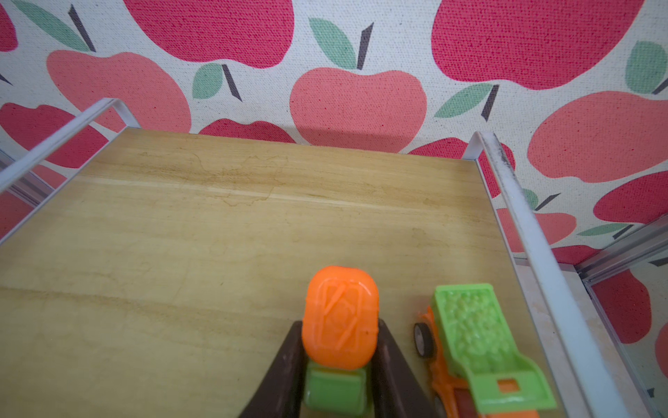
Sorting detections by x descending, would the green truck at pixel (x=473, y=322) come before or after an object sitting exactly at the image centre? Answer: before
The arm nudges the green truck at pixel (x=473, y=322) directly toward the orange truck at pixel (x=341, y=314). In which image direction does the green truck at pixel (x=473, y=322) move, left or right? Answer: left
